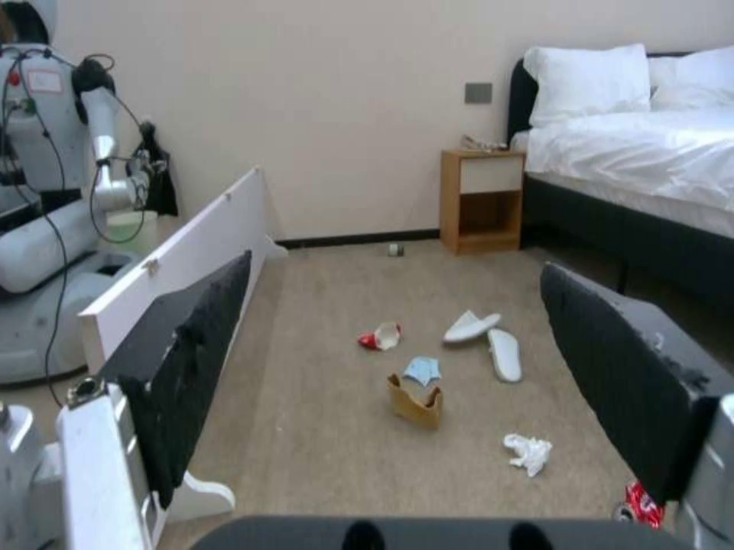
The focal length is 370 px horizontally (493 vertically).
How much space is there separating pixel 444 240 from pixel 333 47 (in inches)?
42.78

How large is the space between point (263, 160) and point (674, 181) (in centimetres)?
195.4

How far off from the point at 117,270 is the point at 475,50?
2.083 meters

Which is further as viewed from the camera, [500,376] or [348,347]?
[348,347]

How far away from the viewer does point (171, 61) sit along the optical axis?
6.811 feet

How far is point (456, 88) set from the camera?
2297 millimetres

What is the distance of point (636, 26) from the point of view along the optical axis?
2.336 m

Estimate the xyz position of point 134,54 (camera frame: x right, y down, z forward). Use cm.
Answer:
(-127.3, -90.4, 204.6)

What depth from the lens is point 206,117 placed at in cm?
216.4

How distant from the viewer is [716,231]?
3.761ft

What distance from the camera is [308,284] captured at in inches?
75.67

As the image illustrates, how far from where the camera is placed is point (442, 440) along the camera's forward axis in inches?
39.59

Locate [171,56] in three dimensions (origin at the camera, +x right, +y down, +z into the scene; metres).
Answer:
(-1.078, -0.904, 2.070)

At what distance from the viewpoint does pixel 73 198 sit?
1438mm

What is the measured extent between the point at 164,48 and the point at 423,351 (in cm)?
187.7

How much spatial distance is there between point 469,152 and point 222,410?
63.79 inches

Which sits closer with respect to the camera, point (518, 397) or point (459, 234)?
point (518, 397)

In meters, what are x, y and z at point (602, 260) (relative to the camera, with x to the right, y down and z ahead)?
(1.285, -0.056, 2.029)

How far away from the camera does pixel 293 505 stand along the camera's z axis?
83.9cm

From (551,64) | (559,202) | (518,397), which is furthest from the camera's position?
(551,64)

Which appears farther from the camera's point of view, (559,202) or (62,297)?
(559,202)

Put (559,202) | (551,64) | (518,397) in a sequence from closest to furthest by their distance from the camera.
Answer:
(518,397) < (559,202) < (551,64)

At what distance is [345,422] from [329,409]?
0.235 feet
